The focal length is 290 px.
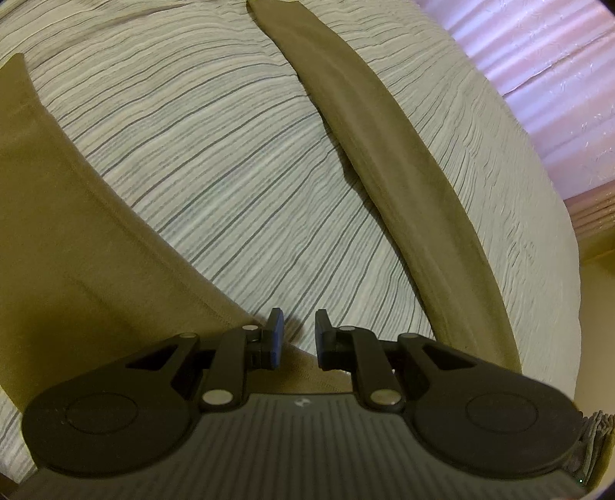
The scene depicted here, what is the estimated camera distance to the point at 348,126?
0.279 meters

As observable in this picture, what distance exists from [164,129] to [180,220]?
7.5 centimetres

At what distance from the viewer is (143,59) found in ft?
0.628

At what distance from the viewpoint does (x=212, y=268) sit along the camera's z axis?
0.192 m

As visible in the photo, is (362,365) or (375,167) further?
(375,167)

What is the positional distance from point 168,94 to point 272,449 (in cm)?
25.0

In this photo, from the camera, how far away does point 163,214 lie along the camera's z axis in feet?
0.590

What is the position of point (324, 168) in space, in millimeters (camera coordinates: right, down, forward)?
(21, -79, 268)

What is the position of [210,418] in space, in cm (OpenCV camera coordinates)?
(-2.0, 3.6, 5.4)

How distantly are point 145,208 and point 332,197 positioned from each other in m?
0.160

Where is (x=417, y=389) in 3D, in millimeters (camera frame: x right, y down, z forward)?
(33, 39, 72)

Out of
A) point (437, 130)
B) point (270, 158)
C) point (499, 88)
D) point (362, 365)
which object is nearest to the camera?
point (362, 365)

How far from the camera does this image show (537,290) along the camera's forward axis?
0.516 m

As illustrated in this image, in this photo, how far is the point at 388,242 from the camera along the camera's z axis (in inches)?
11.15

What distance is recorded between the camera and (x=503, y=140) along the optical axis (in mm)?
639

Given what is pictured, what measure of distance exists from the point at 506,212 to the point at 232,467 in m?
0.643

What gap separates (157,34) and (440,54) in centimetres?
71.2

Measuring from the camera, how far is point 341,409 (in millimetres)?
59

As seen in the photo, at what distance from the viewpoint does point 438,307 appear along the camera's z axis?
0.905 feet

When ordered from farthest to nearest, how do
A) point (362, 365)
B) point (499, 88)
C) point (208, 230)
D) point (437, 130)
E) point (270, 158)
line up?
point (499, 88)
point (437, 130)
point (270, 158)
point (208, 230)
point (362, 365)

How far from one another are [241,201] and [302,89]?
15.8cm

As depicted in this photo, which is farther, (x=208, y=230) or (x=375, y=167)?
(x=375, y=167)

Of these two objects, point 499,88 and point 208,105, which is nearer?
point 208,105
